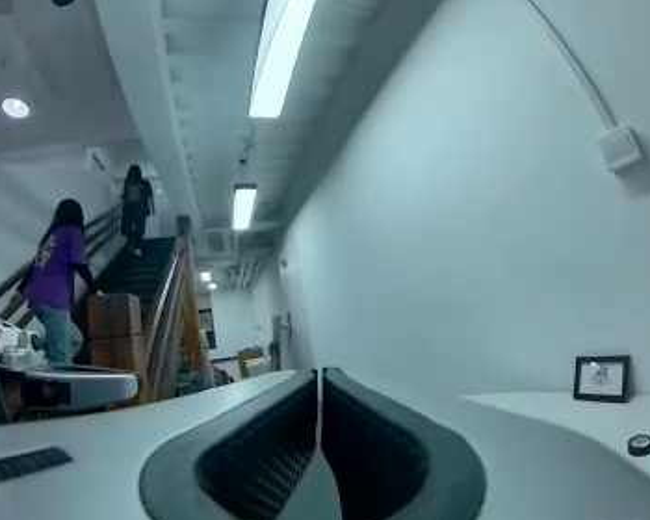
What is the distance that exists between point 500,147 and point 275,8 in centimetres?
95.3

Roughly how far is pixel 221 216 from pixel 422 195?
10.569 feet

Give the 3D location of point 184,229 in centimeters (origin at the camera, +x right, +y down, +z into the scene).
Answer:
(-157.4, -32.7, 294.5)

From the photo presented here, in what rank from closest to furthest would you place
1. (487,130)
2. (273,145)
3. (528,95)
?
1. (528,95)
2. (487,130)
3. (273,145)

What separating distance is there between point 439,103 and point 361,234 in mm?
949

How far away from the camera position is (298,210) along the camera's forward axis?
10.119ft

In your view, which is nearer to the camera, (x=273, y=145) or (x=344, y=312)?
(x=344, y=312)

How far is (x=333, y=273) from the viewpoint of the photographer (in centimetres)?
230.5

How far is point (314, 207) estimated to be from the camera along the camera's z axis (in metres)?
2.551

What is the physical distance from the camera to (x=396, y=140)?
1289 mm

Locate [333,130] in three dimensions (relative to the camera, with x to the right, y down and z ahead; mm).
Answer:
(65, -958, 1959)

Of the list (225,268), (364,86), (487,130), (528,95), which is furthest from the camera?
(225,268)

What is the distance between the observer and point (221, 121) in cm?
190.6

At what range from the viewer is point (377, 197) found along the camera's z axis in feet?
4.998

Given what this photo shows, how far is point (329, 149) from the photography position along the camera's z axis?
206.3 cm

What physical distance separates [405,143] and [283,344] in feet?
12.444

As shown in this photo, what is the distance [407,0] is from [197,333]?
125.67 inches

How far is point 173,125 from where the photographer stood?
1.549 meters

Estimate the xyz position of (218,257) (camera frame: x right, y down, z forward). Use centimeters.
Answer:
(-181.9, -3.1, 462.2)

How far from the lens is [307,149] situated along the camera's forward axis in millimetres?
2547

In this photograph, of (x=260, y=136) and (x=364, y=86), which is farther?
(x=260, y=136)

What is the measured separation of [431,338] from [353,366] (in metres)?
1.033
